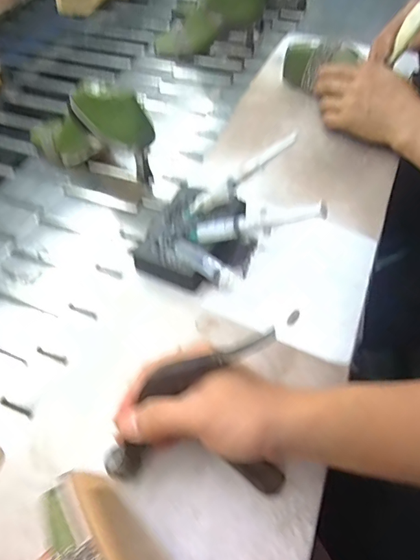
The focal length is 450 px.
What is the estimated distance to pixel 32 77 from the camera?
36.07 inches

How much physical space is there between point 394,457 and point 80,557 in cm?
21.2

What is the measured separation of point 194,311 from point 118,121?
30.9 cm

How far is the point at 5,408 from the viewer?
461 millimetres

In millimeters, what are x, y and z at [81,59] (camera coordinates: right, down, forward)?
(-279, -479, 950)

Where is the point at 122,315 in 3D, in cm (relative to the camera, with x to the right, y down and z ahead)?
(-9.9, 3.9, 50.3)

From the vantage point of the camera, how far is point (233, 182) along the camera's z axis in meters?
0.501

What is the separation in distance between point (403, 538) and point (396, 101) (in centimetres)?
50.1

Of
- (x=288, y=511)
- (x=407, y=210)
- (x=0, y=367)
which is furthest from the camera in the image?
(x=407, y=210)

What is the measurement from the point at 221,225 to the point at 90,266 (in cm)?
20.8

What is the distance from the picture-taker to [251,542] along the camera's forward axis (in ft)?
1.119

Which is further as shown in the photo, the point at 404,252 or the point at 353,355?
the point at 404,252

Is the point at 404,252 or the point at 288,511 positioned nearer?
the point at 288,511

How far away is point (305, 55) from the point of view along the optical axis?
27.01 inches

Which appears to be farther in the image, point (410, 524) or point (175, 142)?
point (175, 142)

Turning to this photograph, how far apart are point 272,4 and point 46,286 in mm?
894

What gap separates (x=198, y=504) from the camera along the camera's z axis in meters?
0.356

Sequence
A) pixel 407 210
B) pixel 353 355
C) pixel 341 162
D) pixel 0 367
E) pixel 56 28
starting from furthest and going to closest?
pixel 56 28 → pixel 407 210 → pixel 341 162 → pixel 0 367 → pixel 353 355

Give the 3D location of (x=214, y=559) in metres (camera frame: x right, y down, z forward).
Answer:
(0.003, 0.204, 0.335)

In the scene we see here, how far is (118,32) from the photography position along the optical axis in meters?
1.027

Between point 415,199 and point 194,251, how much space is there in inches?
16.08

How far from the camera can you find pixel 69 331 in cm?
51.2

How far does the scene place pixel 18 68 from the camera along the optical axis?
0.968 m
